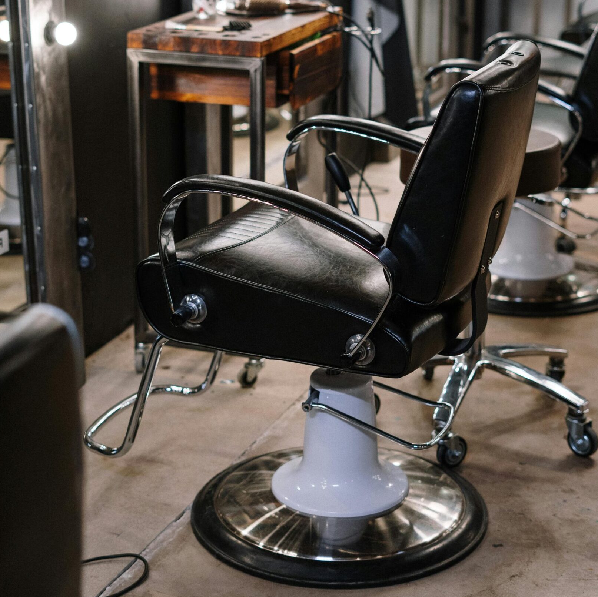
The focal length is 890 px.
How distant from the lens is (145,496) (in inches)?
75.8

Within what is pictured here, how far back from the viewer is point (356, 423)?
169 centimetres

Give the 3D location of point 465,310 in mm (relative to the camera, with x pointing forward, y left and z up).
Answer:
(1603, -301, -21)

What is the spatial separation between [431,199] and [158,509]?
3.07 ft

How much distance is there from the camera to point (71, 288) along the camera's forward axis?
2.41m

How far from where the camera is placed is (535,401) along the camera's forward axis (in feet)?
7.82

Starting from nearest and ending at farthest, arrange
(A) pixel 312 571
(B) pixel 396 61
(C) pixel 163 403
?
(A) pixel 312 571
(C) pixel 163 403
(B) pixel 396 61

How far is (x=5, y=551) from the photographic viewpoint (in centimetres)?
58

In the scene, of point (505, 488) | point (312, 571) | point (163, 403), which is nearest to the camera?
point (312, 571)

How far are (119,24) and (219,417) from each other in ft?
3.77

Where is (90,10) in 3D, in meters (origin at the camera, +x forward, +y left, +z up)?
(2.38, 0.56, 0.77)

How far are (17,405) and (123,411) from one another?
70.6 inches

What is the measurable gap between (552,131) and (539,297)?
1.85 feet

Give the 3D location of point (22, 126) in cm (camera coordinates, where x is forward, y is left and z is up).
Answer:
(215, 67, 42)

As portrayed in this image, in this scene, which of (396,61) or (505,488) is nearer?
(505,488)

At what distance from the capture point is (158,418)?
7.45 ft

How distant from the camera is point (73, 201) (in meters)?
2.36

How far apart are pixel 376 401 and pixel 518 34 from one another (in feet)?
5.26

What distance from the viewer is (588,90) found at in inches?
106

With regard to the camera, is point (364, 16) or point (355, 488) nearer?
point (355, 488)

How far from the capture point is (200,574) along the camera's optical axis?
65.5 inches

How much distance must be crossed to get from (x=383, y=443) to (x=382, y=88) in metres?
2.39

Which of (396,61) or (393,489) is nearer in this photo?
(393,489)
